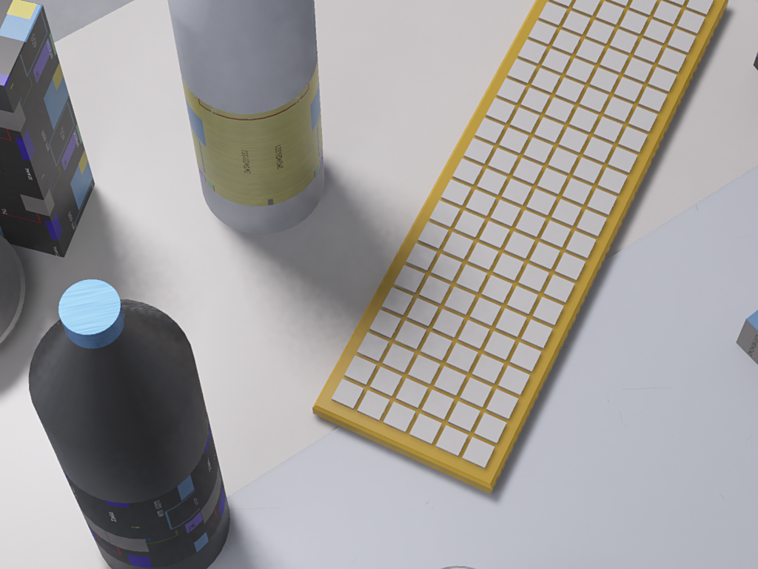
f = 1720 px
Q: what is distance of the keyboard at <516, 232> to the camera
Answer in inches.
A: 47.0
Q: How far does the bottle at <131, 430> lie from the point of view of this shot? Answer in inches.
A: 34.7
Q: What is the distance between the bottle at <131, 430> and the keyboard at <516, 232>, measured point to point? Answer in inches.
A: 15.8
